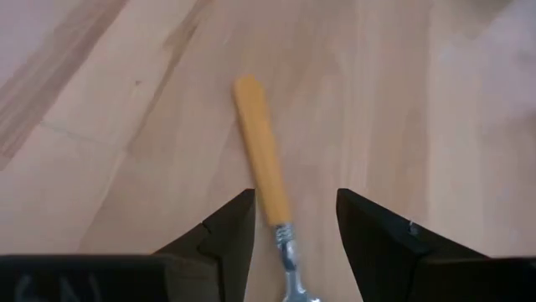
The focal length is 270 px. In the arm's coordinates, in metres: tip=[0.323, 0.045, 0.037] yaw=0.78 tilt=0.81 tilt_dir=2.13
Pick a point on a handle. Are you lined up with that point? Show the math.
Handle: at (254, 113)
Going straight down, the gripper lands at: (273, 216)
Error right in the picture ≈ -0.012 m
Error up in the picture ≈ 0.061 m
Picture right, in the arm's axes = (cos(yaw), sin(yaw)) = (cos(0.78), sin(0.78)) = (0.711, 0.703)
Picture up, in the arm's axes = (-sin(yaw), cos(yaw)) = (-0.703, 0.711)
Move = error right × picture right + error up × picture up = -0.012 × (0.711, 0.703) + 0.061 × (-0.703, 0.711) = (-0.051, 0.035) m
Goal = tip + move = (0.323, 0.045) + (-0.051, 0.035) = (0.272, 0.080) m
Length of the move = √((-0.051)² + 0.035²) = 0.062 m
Lined up (within 0.02 m)? 0.062 ≥ 0.02, so no
